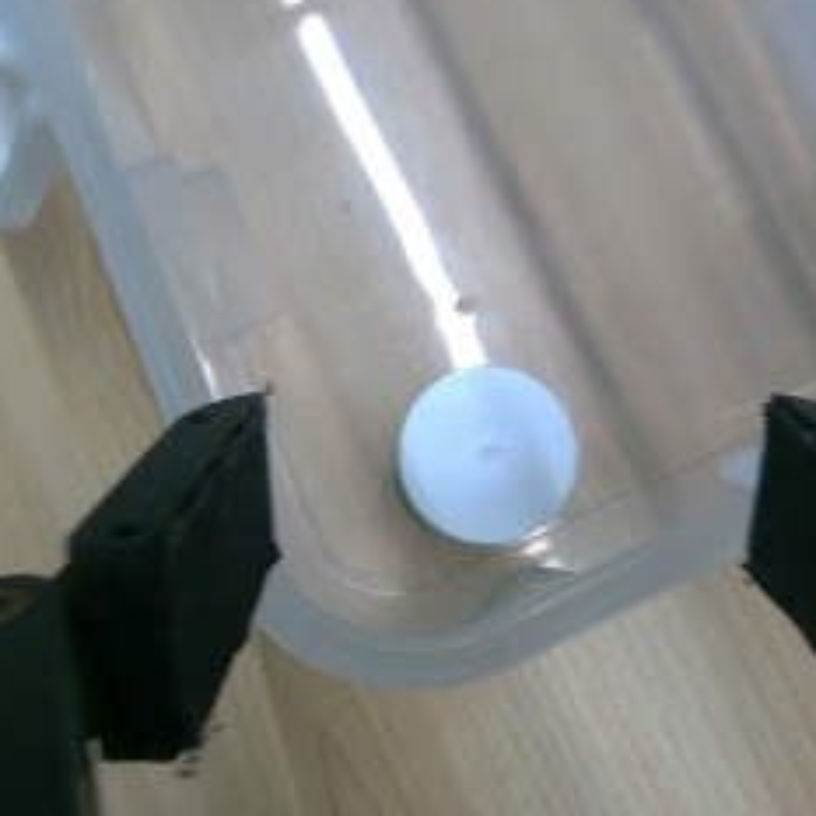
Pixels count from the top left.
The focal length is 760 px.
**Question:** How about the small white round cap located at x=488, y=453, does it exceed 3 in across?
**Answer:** No.

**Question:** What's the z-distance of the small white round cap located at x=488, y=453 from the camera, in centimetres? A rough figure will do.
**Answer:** 20

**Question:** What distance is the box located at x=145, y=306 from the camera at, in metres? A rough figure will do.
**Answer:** 0.13

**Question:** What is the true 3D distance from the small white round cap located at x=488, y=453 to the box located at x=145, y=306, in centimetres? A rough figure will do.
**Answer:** 10

